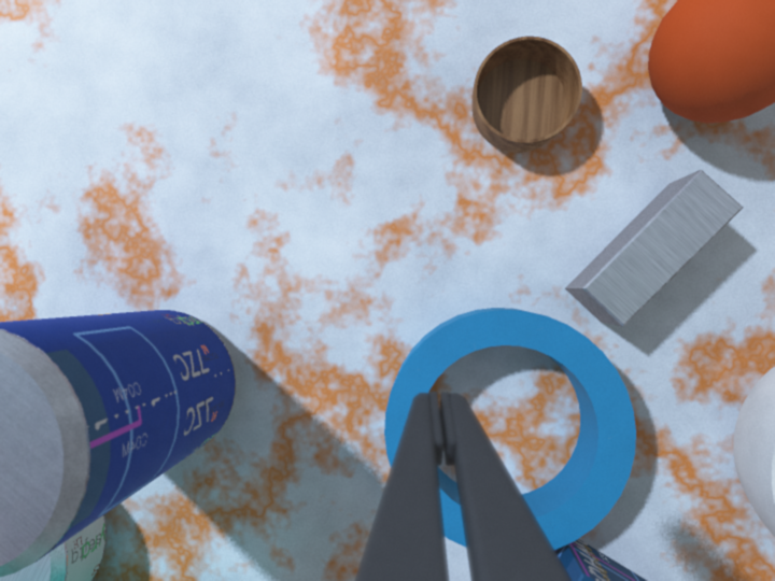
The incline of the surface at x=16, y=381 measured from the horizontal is 0 degrees.
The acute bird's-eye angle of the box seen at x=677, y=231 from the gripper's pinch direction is 47 degrees.
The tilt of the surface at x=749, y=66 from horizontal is 37 degrees.
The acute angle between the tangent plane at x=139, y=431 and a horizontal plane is 90 degrees.
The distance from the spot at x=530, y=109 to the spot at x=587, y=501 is 0.18 meters.
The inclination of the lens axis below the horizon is 85 degrees.
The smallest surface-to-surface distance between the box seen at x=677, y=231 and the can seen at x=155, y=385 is 0.17 meters.
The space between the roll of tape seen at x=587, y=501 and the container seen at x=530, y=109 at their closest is 0.07 meters.
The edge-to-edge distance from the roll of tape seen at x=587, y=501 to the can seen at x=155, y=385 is 0.08 meters.
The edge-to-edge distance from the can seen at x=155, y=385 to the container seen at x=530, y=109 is 0.16 meters.
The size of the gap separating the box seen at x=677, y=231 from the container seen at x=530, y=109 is 0.05 meters.
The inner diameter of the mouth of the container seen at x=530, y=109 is 0.04 meters.
